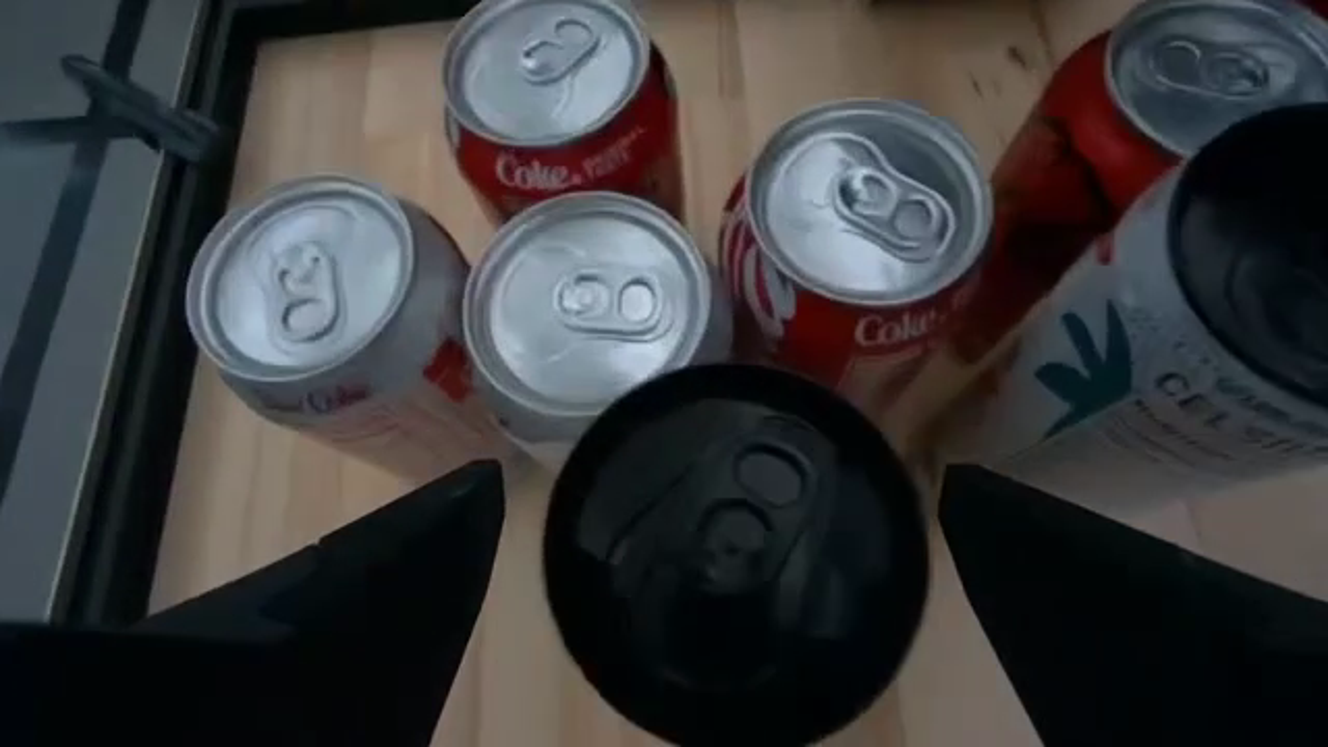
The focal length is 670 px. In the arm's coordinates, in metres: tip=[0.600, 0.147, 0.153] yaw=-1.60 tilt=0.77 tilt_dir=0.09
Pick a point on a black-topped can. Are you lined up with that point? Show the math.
Black-topped can: at (739, 550)
Going straight down, the gripper lands at: (730, 496)
Error right in the picture ≈ 0.001 m
Error up in the picture ≈ -0.011 m
Picture right, in the arm's axes = (cos(yaw), sin(yaw)) = (cos(-1.60), sin(-1.60)) = (-0.029, -1.000)
Picture up, in the arm's axes = (-sin(yaw), cos(yaw)) = (1.000, -0.029)
Move = error right × picture right + error up × picture up = 0.001 × (-0.029, -1.000) + (-0.011) × (1.000, -0.029) = (-0.011, -0.001) m
Goal = tip + move = (0.600, 0.147) + (-0.011, -0.001) = (0.589, 0.146) m
Length of the move = √((-0.011)² + (-0.001)²) = 0.011 m
Lined up (within 0.02 m)? 0.011 < 0.02, so yes
